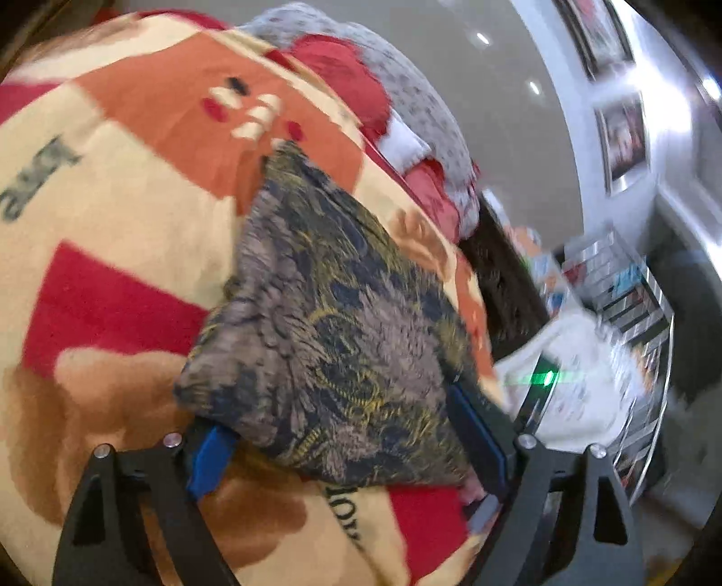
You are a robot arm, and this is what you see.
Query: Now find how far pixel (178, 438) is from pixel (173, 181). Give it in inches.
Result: 5.6 in
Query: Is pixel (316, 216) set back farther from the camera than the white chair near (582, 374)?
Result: no
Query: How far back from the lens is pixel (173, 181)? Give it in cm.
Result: 12.9 cm
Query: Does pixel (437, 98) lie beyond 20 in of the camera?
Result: yes
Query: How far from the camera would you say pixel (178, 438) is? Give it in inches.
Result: 2.7 in
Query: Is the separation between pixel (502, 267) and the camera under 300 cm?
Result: yes
